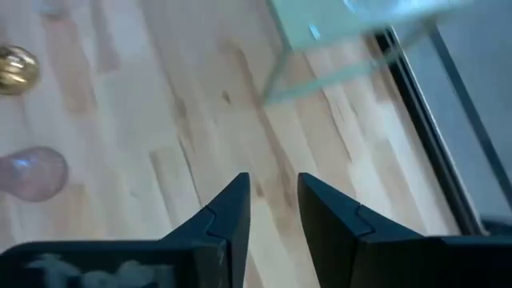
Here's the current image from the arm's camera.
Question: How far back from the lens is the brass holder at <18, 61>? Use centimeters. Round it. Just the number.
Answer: 34

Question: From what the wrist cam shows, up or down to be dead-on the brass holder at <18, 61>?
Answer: up

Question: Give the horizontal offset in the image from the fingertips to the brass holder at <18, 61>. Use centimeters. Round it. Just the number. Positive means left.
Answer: 32

